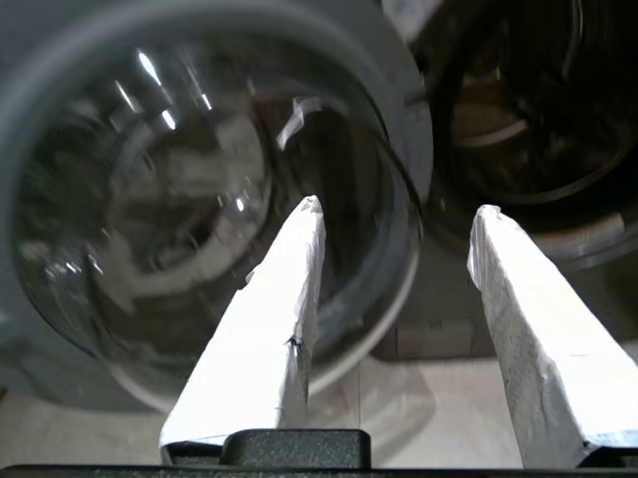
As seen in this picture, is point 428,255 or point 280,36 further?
point 428,255

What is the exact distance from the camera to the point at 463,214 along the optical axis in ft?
2.390

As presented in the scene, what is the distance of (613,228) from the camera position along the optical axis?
742mm

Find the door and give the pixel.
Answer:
(133, 199)

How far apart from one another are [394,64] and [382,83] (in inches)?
1.00

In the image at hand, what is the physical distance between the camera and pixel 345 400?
936mm

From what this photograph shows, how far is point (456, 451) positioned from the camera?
82.5cm

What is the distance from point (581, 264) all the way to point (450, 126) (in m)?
0.379

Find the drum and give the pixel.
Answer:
[532,120]

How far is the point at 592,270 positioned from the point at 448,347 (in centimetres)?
33.0

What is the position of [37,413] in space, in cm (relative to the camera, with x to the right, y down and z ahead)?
(-63.4, 39.6, 103.6)

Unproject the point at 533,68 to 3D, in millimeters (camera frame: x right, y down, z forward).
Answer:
(311, -249, 605)

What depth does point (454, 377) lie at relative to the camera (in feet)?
3.079

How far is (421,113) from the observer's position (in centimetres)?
53.4

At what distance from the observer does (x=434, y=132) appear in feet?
2.060

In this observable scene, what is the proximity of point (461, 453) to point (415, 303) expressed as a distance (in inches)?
12.23

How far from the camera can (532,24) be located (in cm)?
56.6

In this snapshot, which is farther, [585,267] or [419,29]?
[585,267]

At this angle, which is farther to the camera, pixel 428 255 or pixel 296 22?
pixel 428 255
